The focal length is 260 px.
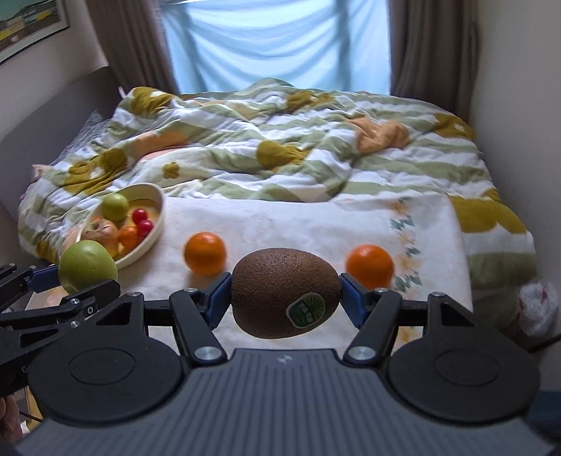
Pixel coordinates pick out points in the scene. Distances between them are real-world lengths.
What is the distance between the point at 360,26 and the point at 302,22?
310mm

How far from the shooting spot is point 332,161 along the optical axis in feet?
2.258

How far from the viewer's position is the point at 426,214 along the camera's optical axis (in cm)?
34.4

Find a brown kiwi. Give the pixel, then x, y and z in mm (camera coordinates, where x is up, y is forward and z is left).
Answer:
[286, 293], at (-35, 113, -1)

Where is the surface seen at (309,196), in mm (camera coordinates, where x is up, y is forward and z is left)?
(44, 616, -62)

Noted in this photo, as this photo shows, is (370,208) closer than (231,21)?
Yes

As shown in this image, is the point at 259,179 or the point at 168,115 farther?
the point at 168,115

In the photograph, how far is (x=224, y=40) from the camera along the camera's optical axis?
124.7cm

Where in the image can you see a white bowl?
(158, 226)

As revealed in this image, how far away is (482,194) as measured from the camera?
1.783 ft

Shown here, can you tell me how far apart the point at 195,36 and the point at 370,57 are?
40.36 inches

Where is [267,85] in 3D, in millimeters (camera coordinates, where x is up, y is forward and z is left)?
(645, 1177, 77)

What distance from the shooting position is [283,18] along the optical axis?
1.105 m

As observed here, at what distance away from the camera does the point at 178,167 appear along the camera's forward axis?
0.788 metres

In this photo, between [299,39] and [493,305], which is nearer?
[493,305]

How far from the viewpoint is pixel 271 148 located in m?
0.759

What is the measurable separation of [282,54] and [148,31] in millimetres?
797

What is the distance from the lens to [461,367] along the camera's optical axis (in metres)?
0.043

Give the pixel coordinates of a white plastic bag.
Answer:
(536,309)
